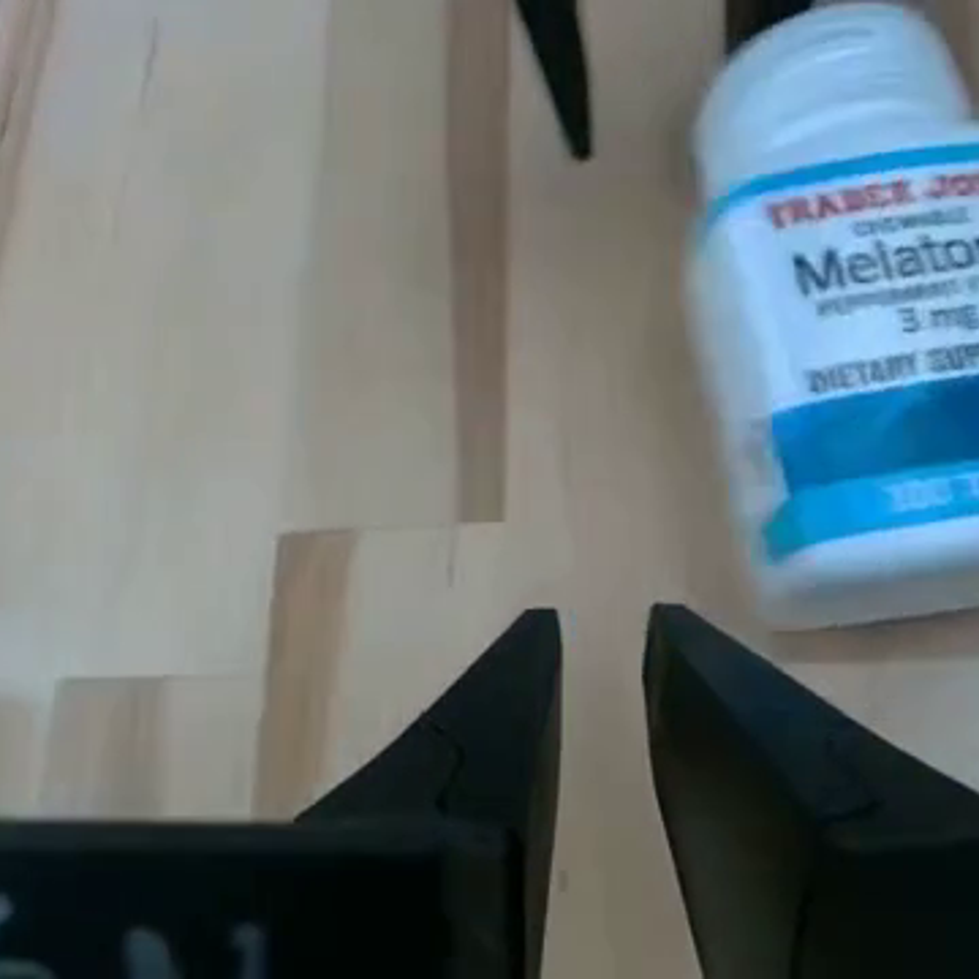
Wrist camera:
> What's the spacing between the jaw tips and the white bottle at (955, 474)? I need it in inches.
about 1.8 inches
